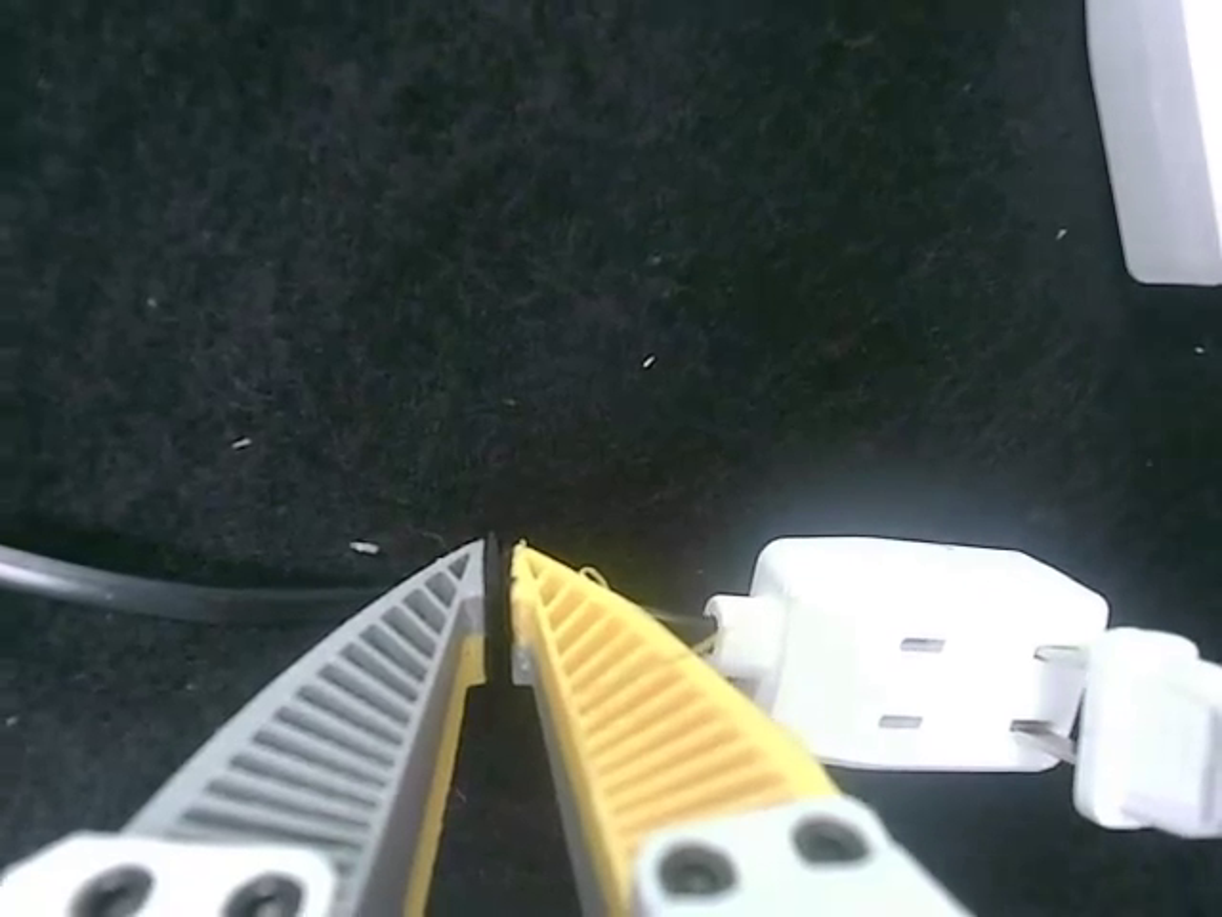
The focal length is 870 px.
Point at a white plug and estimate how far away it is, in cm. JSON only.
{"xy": [1146, 730], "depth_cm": 10.4}
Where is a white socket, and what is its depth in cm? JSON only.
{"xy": [917, 656], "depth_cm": 11.3}
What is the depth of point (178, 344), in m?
0.104
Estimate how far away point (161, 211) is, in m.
0.100
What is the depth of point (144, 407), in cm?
10.5
